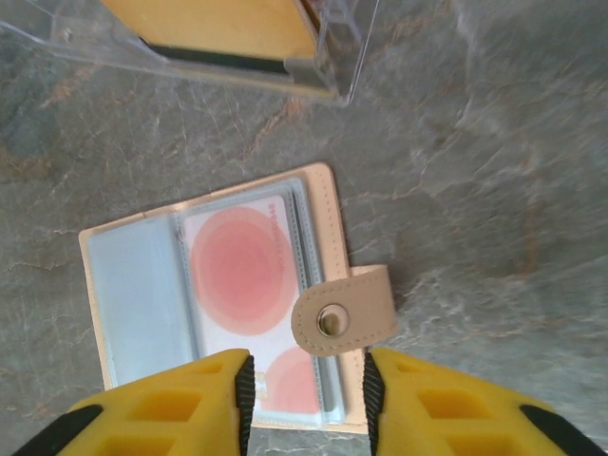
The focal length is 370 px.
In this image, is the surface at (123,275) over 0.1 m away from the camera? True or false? true
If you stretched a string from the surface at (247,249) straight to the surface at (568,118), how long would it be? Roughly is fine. approx. 0.12 m
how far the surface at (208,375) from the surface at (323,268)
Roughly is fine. approx. 0.07 m
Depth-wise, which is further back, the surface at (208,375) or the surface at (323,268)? the surface at (323,268)
